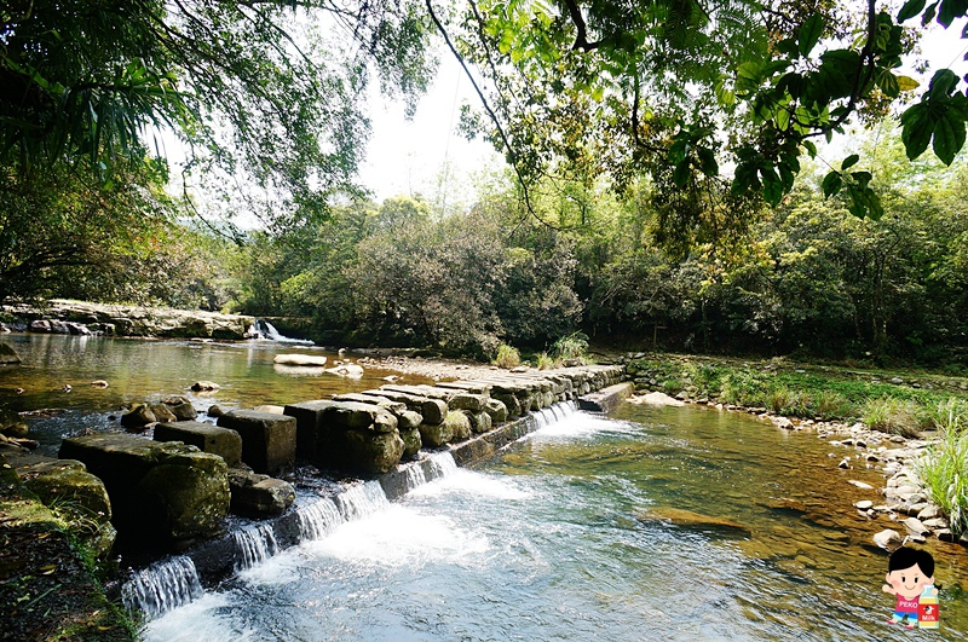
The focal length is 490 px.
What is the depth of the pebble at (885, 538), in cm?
454.1
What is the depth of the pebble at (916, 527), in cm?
483.6
